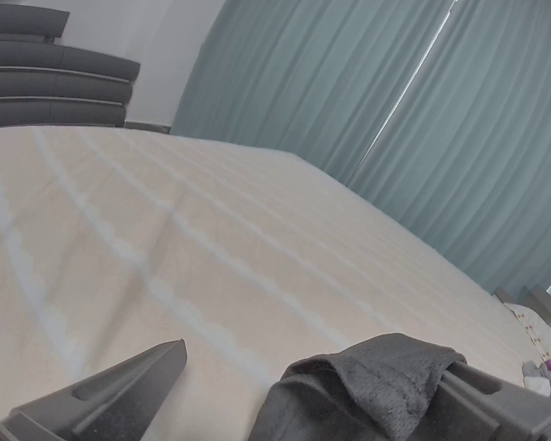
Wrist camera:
Input: Depth of the spot at 110,254 from the viewer, in cm? Tell me briefly.
Output: The spot at 110,254 is at a depth of 14.7 cm.
Input: How far off is the spot at 335,100 from whoever took this picture, in cm? Use a full sentence.
Output: In this image, the depth of the spot at 335,100 is roughly 130.0 cm.
Input: What's the distance from my viewpoint to the spot at 180,396, in cm? Tell me briefly.
Output: The spot at 180,396 sits 9.2 cm from the camera.
Input: Camera-to-spot at 308,203 range, in cm? Tell me briefly.
Output: The spot at 308,203 is at a depth of 50.3 cm.
Input: i need the depth for the spot at 211,258
Report lengths in cm. Use a full sentence.
Output: The camera is separated from the spot at 211,258 by 20.0 cm.
